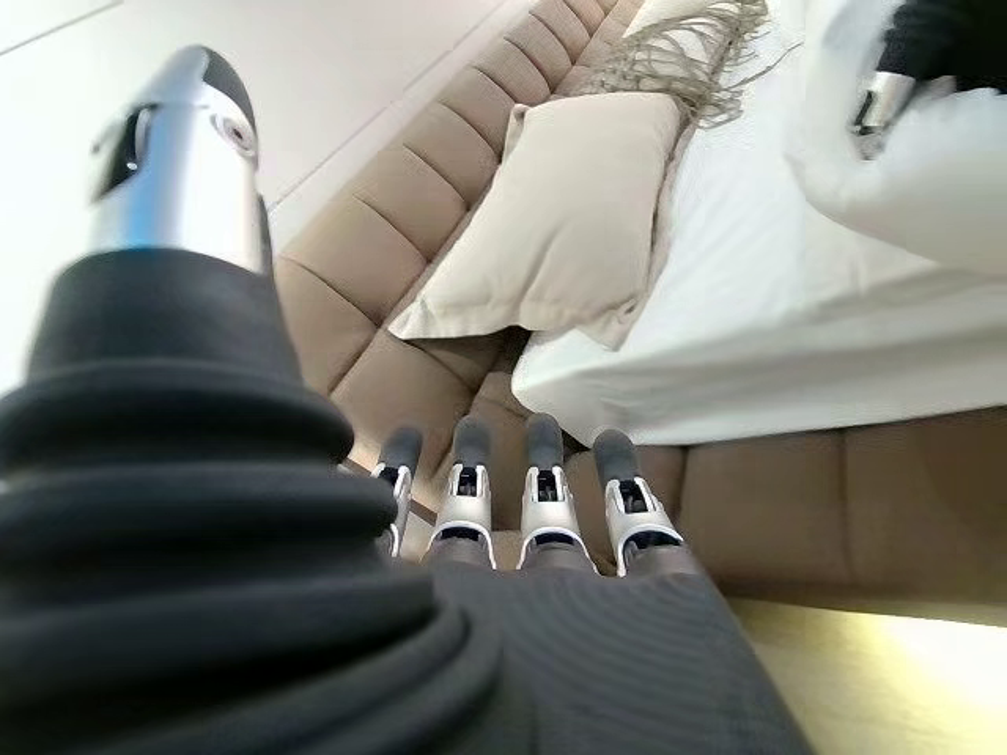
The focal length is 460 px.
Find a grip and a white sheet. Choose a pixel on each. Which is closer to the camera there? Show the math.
Grip: pixel (617, 460), depth ≈ 14.6 cm
White sheet: pixel (784, 323), depth ≈ 46.2 cm
Depths: 14.6 < 46.2
Answer: grip
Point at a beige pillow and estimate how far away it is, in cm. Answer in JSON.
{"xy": [554, 255], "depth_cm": 70.1}
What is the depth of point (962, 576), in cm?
37.0
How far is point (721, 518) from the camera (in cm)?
54.8
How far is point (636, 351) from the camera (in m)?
0.596
